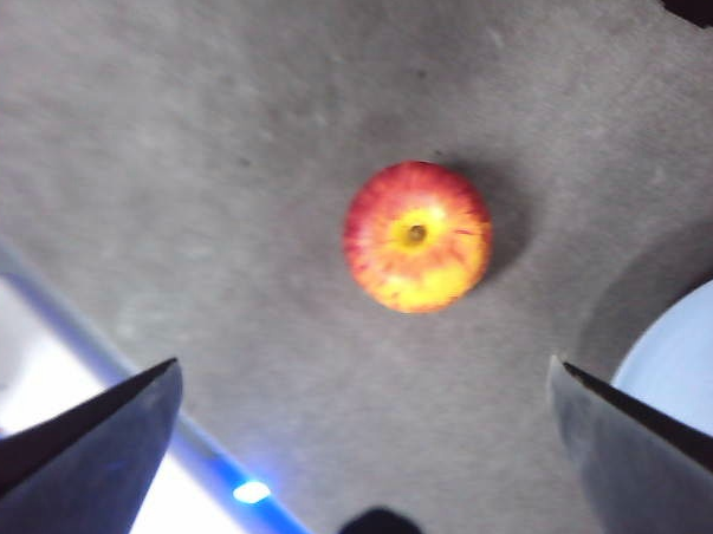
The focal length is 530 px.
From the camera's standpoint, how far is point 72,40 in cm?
39.0

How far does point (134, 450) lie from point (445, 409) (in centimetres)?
21.2

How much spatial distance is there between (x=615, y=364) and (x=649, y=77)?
14.7 centimetres

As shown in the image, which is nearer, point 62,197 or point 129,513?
point 129,513

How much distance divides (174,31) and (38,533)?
1.154 ft

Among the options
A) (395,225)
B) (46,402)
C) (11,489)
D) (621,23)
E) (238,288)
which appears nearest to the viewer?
(11,489)

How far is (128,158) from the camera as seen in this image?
367 millimetres

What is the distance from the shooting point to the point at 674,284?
260 mm

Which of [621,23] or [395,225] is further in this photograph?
[621,23]

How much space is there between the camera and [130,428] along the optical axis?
104 millimetres

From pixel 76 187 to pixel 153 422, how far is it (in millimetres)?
321

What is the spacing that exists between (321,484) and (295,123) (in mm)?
217

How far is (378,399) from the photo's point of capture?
0.997ft

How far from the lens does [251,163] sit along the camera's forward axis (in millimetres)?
338

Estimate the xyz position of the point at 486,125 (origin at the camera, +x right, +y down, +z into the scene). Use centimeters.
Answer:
(7.2, -7.8, 29.3)

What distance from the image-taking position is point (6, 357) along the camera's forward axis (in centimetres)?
39.1

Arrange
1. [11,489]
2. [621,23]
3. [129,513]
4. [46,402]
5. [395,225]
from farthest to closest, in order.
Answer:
[46,402] → [621,23] → [395,225] → [129,513] → [11,489]

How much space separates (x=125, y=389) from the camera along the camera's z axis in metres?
0.109

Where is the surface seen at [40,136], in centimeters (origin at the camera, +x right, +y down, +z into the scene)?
(-22.7, -9.4, 39.3)

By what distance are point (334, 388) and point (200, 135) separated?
0.184m

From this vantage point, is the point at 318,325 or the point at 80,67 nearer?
the point at 318,325

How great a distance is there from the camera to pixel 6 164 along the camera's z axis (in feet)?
1.319

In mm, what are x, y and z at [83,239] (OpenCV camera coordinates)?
(-188, -19, 375)
